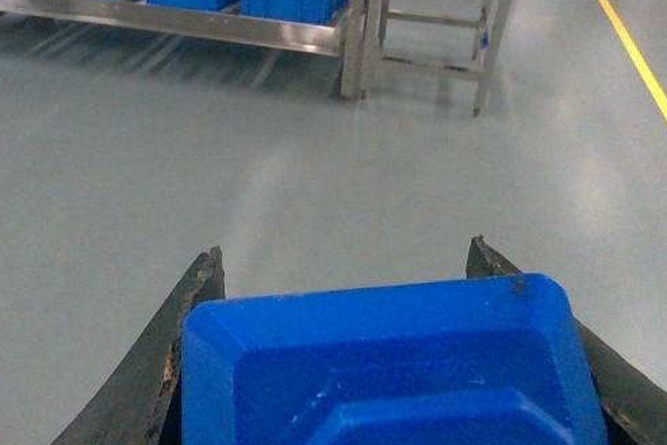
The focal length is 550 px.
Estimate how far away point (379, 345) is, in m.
0.06
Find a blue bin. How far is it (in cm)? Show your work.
Location: (453, 369)
Endpoints: (183, 367), (587, 367)
Span in pixels = 587 − 183 = 404 px
Real span ≈ 4.9 cm
Depth = focal length × real span / span in pixels = 550 × 4.9 / 404 = 6.7 cm
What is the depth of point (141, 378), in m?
0.07
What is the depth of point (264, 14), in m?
2.03
